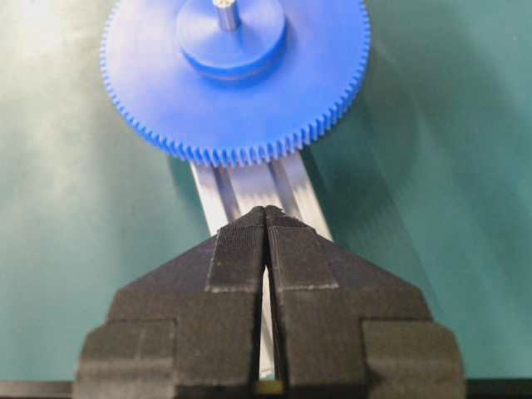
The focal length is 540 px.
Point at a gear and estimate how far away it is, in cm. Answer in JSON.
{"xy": [241, 92], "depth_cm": 28.4}
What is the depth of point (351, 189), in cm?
31.1
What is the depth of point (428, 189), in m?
0.307
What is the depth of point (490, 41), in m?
0.343
